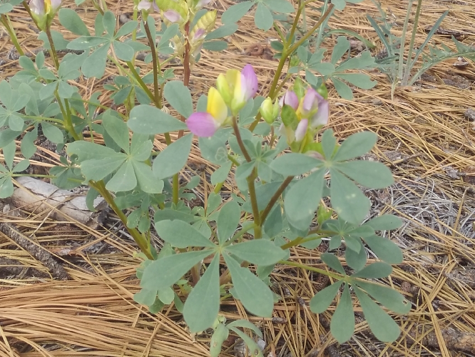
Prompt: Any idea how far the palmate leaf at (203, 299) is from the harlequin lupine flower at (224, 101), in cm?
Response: Around 9.1 centimeters, point to point.

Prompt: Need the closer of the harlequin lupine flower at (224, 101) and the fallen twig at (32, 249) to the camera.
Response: I'd say the harlequin lupine flower.

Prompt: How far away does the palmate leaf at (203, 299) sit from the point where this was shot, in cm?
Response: About 32.1 centimeters.

